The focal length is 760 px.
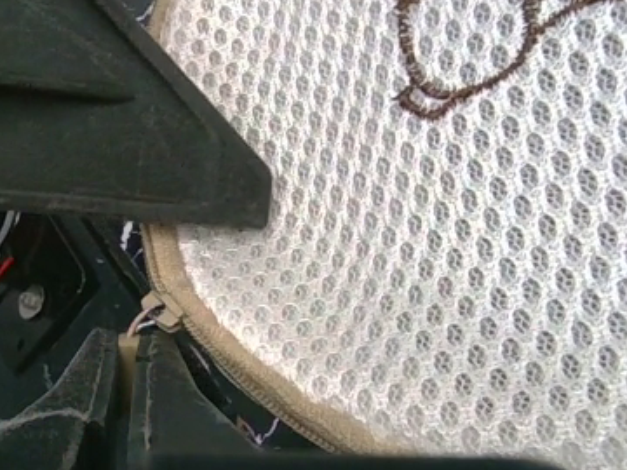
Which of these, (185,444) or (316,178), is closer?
(185,444)

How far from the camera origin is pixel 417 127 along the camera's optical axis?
0.424 ft

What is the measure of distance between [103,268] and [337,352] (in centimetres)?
27.2

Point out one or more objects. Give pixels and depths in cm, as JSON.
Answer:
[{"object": "bag", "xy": [613, 183], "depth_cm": 11.4}]

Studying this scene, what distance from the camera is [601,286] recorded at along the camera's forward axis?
11.3 cm

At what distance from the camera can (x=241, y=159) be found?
14.4 centimetres

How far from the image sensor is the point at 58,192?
0.453 feet

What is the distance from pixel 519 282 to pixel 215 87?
6.9 centimetres

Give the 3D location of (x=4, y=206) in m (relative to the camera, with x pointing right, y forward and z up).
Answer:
(-0.058, 0.134, 0.006)

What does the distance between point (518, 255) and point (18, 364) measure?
32.4 centimetres

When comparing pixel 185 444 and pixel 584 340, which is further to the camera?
pixel 584 340

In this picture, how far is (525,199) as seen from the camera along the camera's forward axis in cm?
12.0

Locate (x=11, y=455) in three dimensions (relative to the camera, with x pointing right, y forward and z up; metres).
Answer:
(-0.033, 0.078, -0.024)

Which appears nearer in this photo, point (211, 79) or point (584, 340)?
point (584, 340)

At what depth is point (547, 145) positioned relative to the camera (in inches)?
4.68

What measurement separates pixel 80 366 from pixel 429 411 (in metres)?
0.05

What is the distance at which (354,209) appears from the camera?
0.13 m

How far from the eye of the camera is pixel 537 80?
12.0 centimetres
